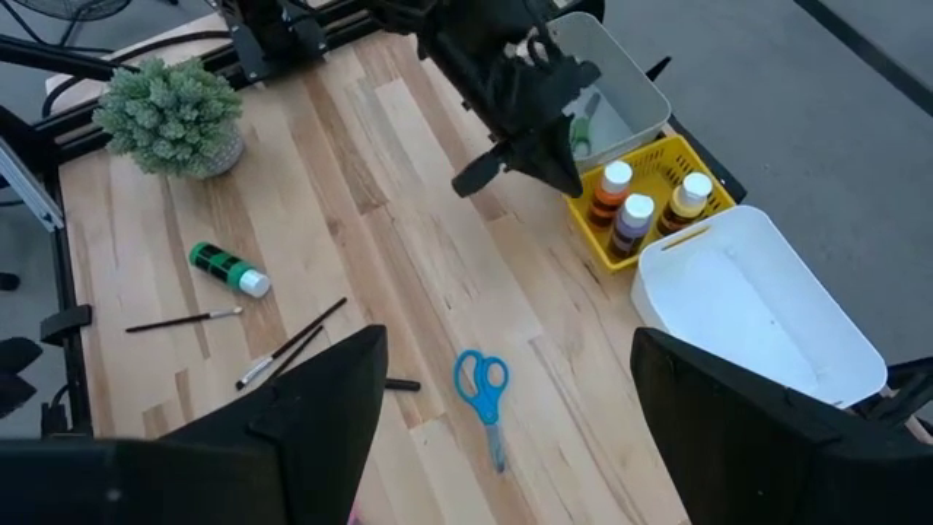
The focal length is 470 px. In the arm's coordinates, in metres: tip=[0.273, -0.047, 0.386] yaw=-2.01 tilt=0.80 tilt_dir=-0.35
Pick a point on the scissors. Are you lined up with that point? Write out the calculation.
Scissors: pixel (484, 400)
Where the gripper would land if lowered vertically: (514, 451)
Offset right in the picture ≈ -0.029 m
Offset up in the picture ≈ 0.049 m
Picture right, in the arm's axes = (cos(yaw), sin(yaw)) = (cos(-2.01), sin(-2.01)) = (-0.425, -0.905)
Picture up, in the arm's axes = (-sin(yaw), cos(yaw)) = (0.905, -0.425)
Move = offset right · picture right + offset up · picture up = -0.029 · (-0.425, -0.905) + 0.049 · (0.905, -0.425) = (0.057, 0.005) m
Target = tip + move = (0.273, -0.047) + (0.057, 0.005) = (0.330, -0.042) m
Distance to move = √(0.057² + 0.005²) = 0.057 m
Lined up (within 0.02 m)? 0.057 ≥ 0.02, so no
